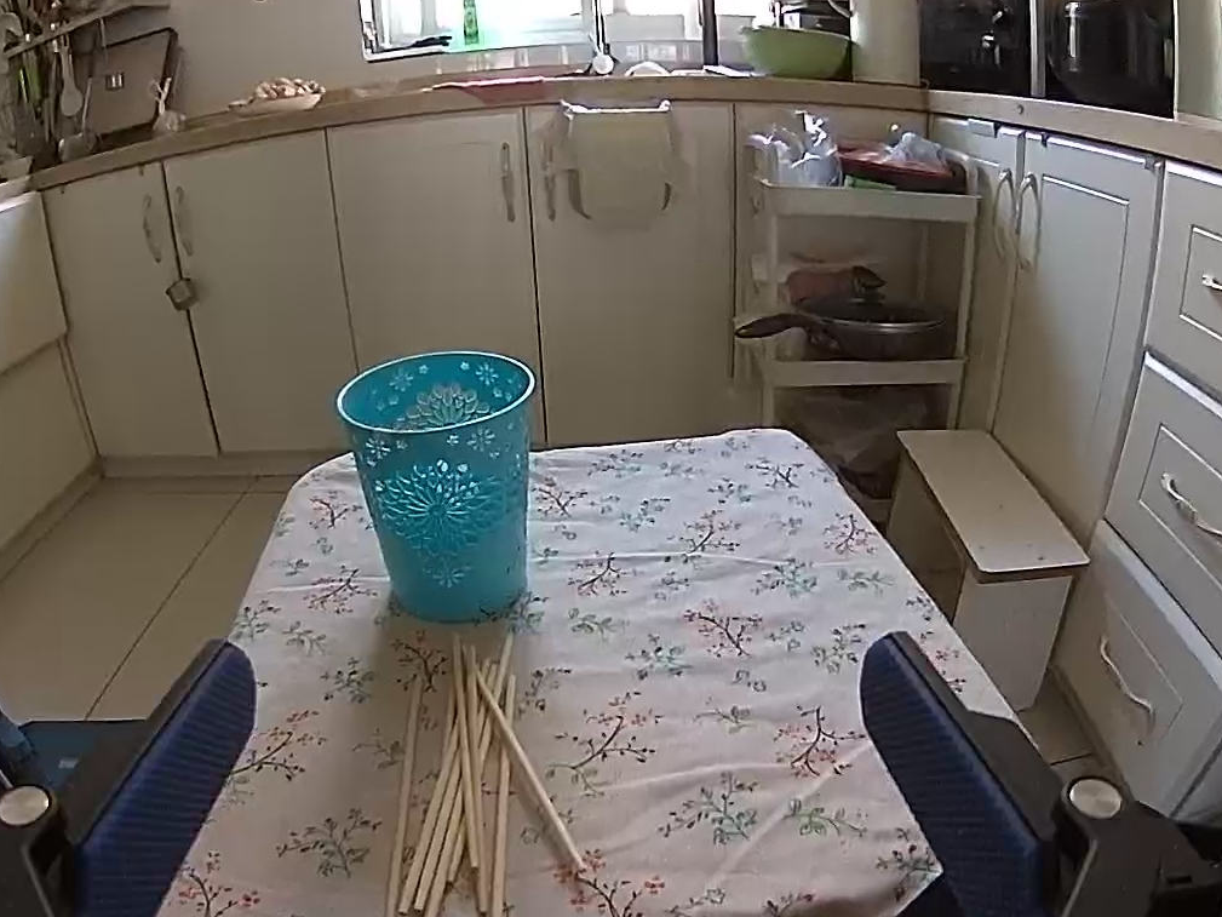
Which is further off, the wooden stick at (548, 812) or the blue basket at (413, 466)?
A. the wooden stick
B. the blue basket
B
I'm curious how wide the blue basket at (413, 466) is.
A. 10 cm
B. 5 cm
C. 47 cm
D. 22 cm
A
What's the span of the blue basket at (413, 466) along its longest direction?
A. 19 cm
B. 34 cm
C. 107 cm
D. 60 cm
A
